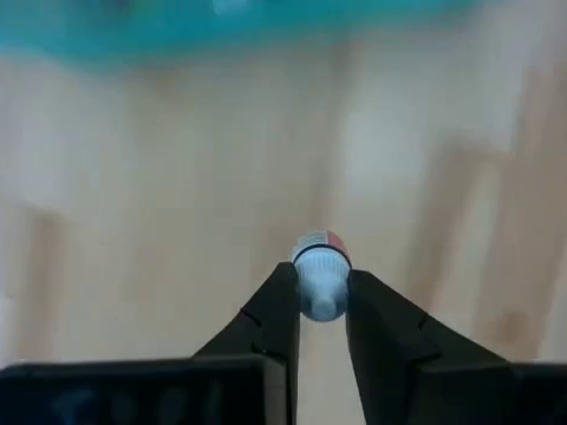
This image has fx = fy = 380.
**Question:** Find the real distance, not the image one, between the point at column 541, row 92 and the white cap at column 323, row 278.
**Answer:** roughly 18 centimetres

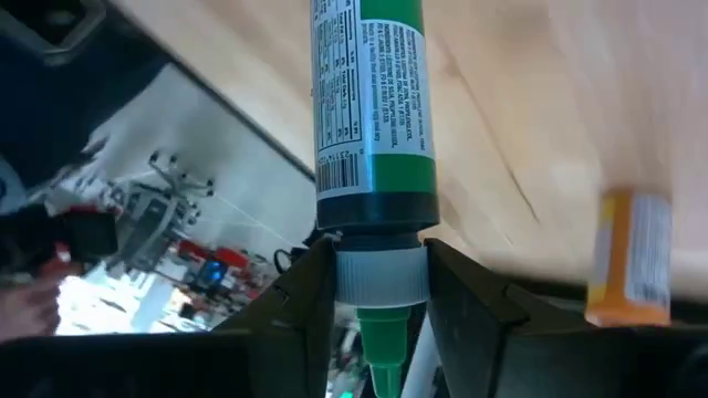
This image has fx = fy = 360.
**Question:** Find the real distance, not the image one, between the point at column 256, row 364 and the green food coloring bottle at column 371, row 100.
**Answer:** roughly 7 centimetres

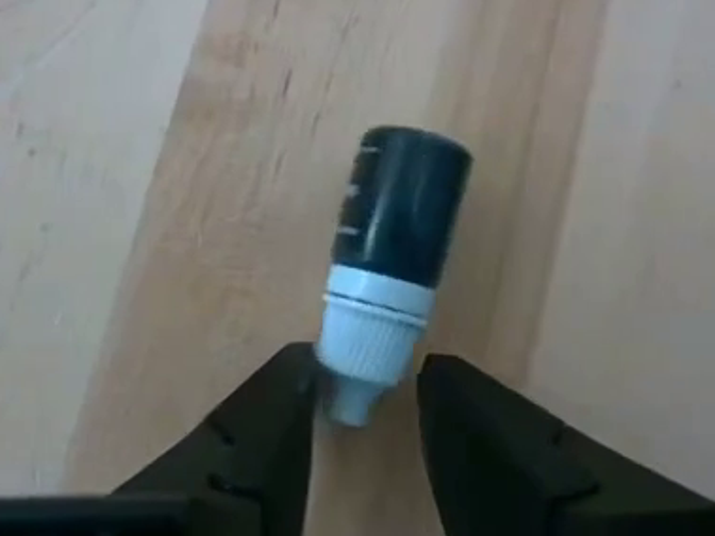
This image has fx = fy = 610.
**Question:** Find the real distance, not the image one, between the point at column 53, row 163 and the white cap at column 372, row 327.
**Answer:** roughly 6 centimetres

